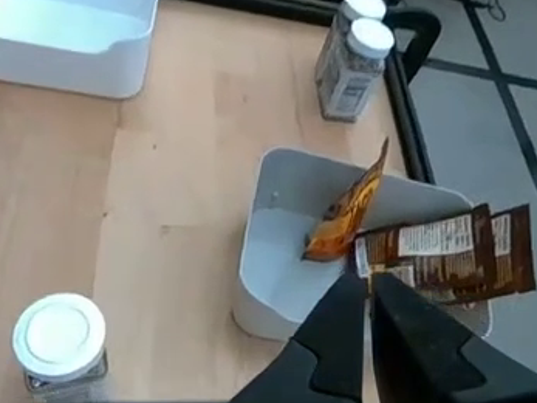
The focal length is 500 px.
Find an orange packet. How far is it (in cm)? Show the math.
Pixel: (328, 244)
Opposite edges: (317, 261), (384, 162)
Size in pixels = √((384 - 317)² + (261 - 162)²) = 120 px
Physical size ≈ 10.6 cm
Depth = focal length · physical size / size in pixels = 500 · 10.6 / 120 = 44.2 cm
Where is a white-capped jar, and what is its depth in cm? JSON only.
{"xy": [61, 329], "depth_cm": 26.0}
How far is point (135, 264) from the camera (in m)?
0.402
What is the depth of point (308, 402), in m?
0.057
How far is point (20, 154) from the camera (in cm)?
42.3
